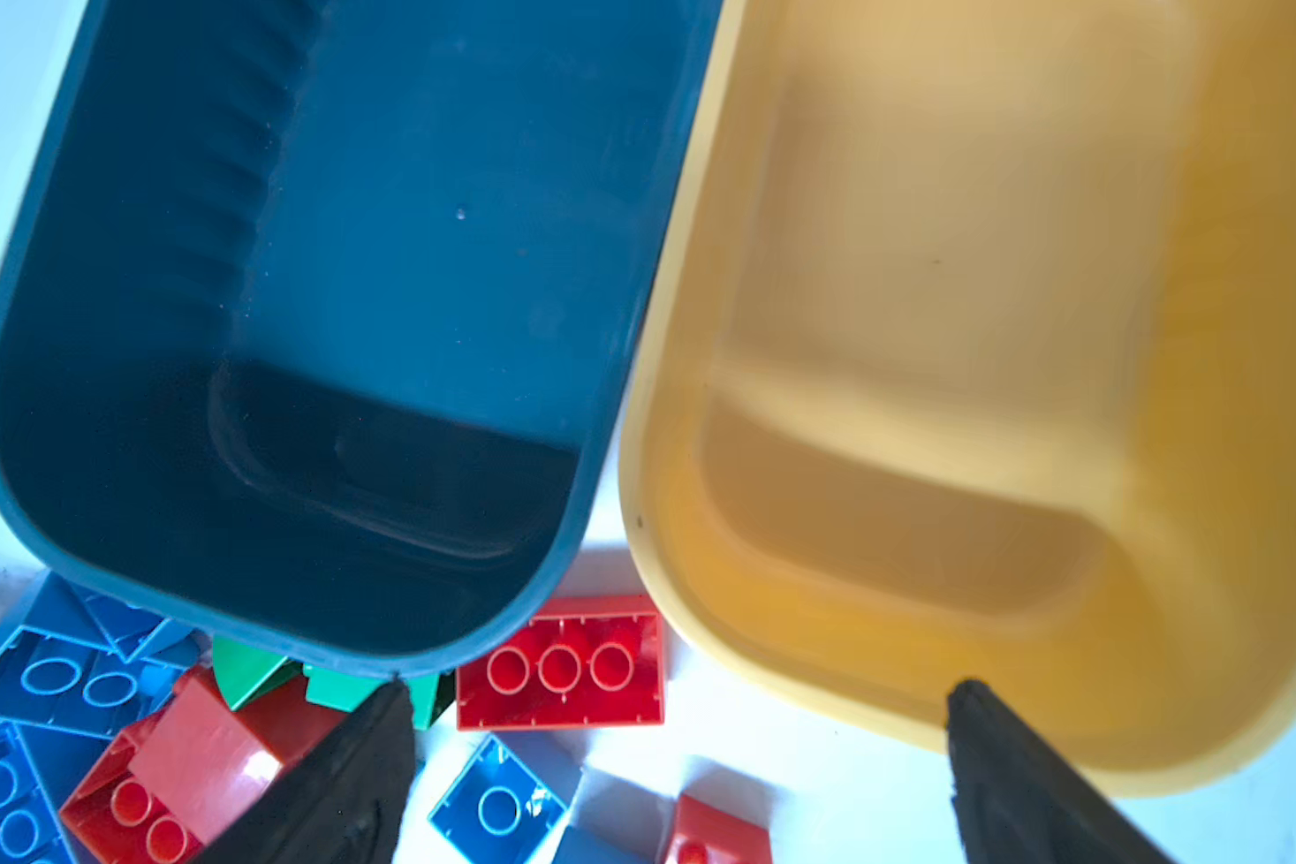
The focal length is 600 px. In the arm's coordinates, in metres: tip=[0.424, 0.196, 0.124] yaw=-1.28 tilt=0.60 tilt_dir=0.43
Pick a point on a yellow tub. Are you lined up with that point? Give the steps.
Yellow tub: at (999, 426)
Spot straight below the gripper: (693, 631)
Gap right in the image ≈ 0.097 m
Gap up in the image ≈ 0.046 m
Image right, in the arm's axes = (cos(yaw), sin(yaw)) = (cos(-1.28), sin(-1.28)) = (0.287, -0.958)
Image up, in the arm's axes = (-sin(yaw), cos(yaw)) = (0.958, 0.287)
Move = gap right × image right + gap up × image up = 0.097 × (0.287, -0.958) + 0.046 × (0.958, 0.287) = (0.072, -0.080) m
Goal = tip + move = (0.424, 0.196) + (0.072, -0.080) = (0.496, 0.116) m
Length of the move = √(0.072² + (-0.080)²) = 0.108 m
Lined up (within 0.02 m)? 0.108 ≥ 0.02, so no
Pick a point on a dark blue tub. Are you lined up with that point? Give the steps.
Dark blue tub: at (305, 355)
Spot straight below the gripper: (693, 631)
Gap right in the image ≈ -0.142 m
Gap up in the image ≈ 0.070 m
Image right, in the arm's axes = (cos(yaw), sin(yaw)) = (cos(-1.28), sin(-1.28)) = (0.287, -0.958)
Image up, in the arm's axes = (-sin(yaw), cos(yaw)) = (0.958, 0.287)
Move = gap right × image right + gap up × image up = -0.142 × (0.287, -0.958) + 0.070 × (0.958, 0.287) = (0.026, 0.156) m
Goal = tip + move = (0.424, 0.196) + (0.026, 0.156) = (0.450, 0.352) m
Length of the move = √(0.026² + 0.156²) = 0.158 m
Lined up (within 0.02 m)? 0.158 ≥ 0.02, so no
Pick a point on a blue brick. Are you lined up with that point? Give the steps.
Blue brick: at (499, 812)
Spot straight below the gripper: (693, 631)
Gap right in the image ≈ -0.067 m
Gap up in the image ≈ -0.070 m
Image right, in the arm's axes = (cos(yaw), sin(yaw)) = (cos(-1.28), sin(-1.28)) = (0.287, -0.958)
Image up, in the arm's axes = (-sin(yaw), cos(yaw)) = (0.958, 0.287)
Move = gap right × image right + gap up × image up = -0.067 × (0.287, -0.958) + (-0.070) × (0.958, 0.287) = (-0.086, 0.044) m
Goal = tip + move = (0.424, 0.196) + (-0.086, 0.044) = (0.338, 0.240) m
Length of the move = √((-0.086)² + 0.044²) = 0.097 m
Lined up (within 0.02 m)? 0.097 ≥ 0.02, so no
